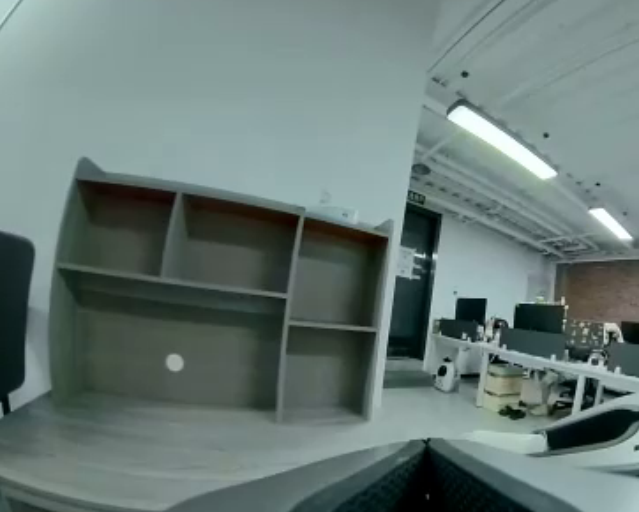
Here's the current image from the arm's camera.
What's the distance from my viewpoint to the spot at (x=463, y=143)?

238.5 cm

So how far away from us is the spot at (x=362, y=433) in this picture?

59.4 cm

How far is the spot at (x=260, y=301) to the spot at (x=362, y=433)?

46.1 cm

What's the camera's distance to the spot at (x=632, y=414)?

6.6 cm

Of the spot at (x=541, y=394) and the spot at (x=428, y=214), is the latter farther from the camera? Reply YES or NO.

YES

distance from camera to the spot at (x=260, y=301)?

78.8 cm

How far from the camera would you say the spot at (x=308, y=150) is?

87.0 cm

